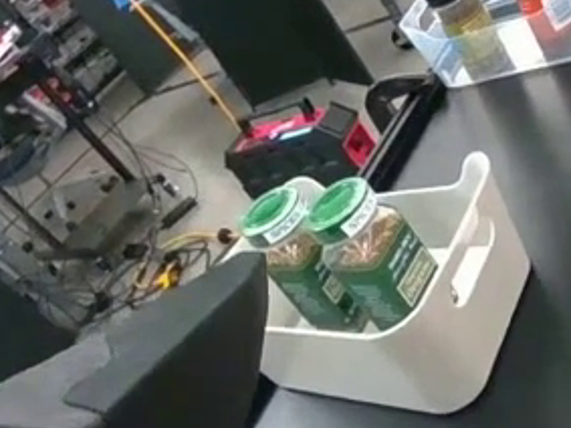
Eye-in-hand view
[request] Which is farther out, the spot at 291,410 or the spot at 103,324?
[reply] the spot at 103,324
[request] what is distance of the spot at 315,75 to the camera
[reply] about 3.2 m
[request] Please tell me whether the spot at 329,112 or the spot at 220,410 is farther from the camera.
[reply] the spot at 329,112
